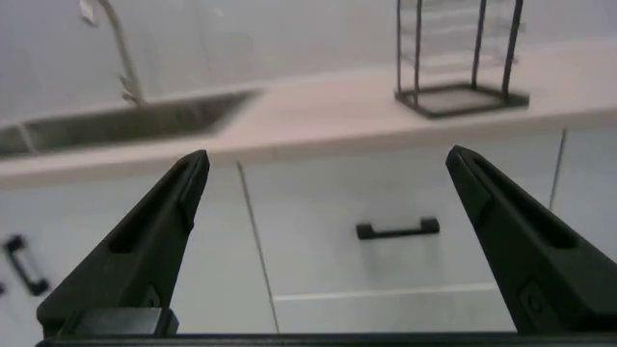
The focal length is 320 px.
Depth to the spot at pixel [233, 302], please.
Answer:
482 millimeters
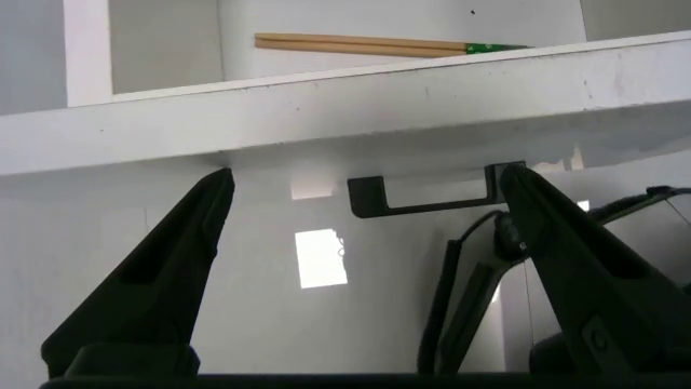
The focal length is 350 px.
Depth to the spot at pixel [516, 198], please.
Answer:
115 millimeters
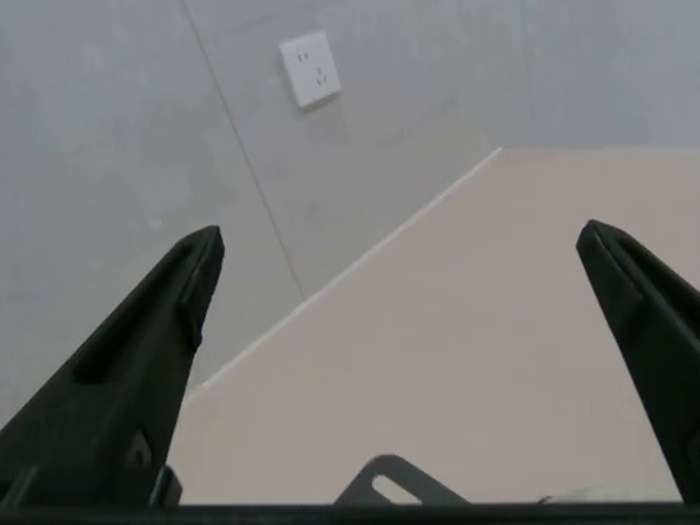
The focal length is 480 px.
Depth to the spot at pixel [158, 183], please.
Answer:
598 millimeters
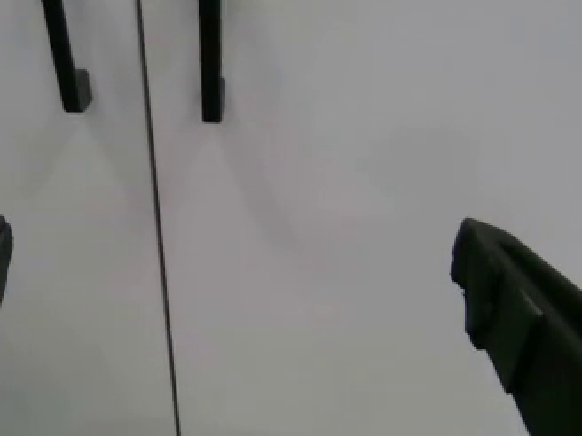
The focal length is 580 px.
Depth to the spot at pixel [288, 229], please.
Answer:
391 millimeters
